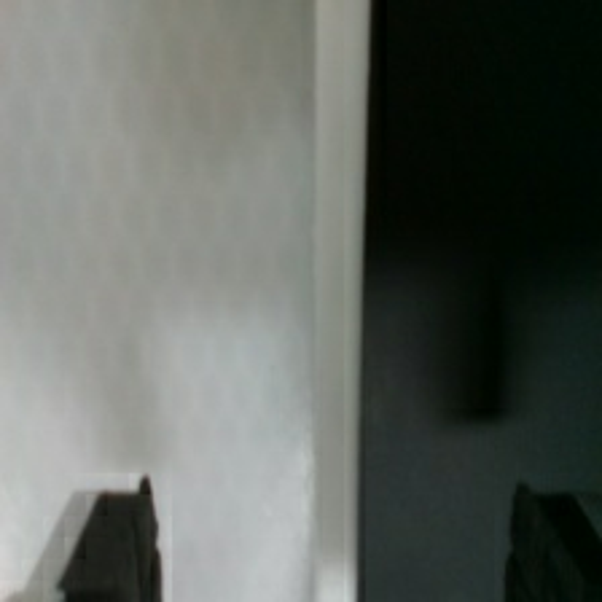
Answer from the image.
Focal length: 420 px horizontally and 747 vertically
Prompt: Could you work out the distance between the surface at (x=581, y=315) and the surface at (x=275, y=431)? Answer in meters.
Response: roughly 0.07 meters

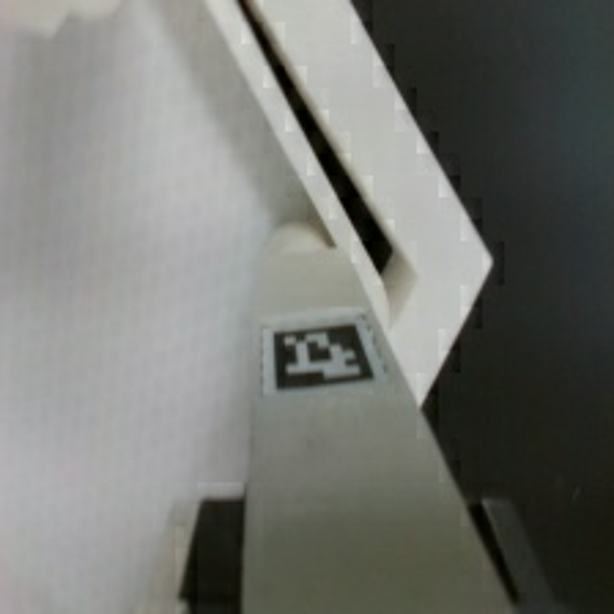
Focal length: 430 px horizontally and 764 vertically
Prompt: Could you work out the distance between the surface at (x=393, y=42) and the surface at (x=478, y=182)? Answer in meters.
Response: roughly 0.05 meters

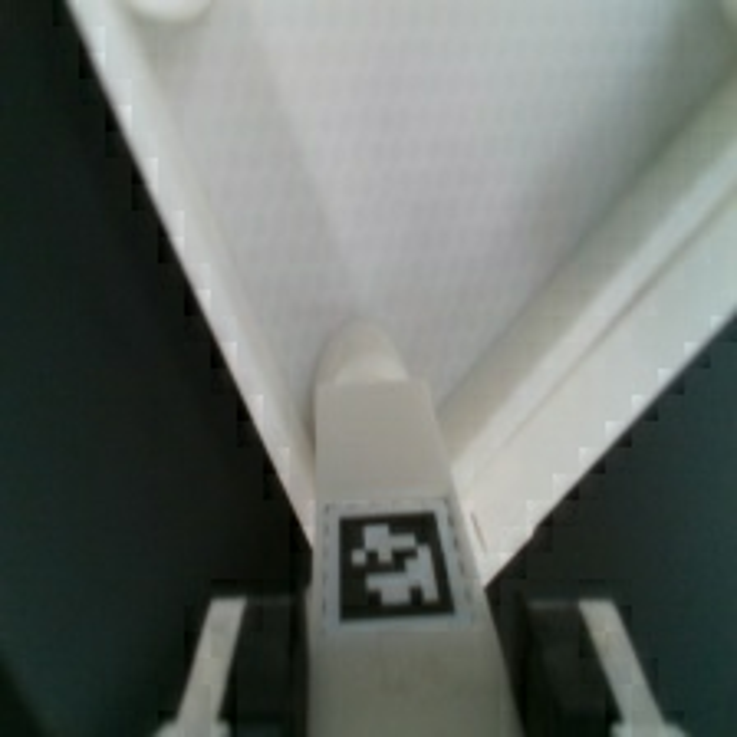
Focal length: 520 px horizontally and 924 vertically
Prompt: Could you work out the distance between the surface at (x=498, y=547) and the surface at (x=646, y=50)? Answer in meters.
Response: roughly 0.11 meters

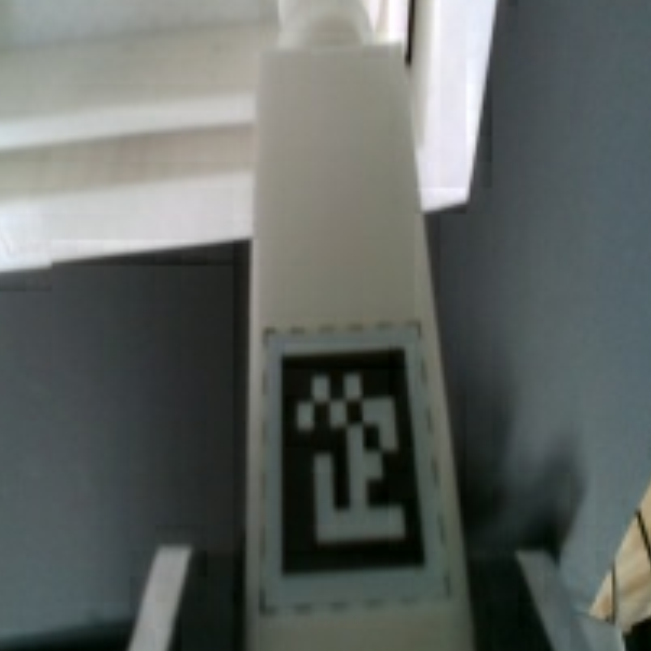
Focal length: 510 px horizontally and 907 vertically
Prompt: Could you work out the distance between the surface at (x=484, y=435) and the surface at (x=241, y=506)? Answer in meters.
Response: roughly 0.17 meters

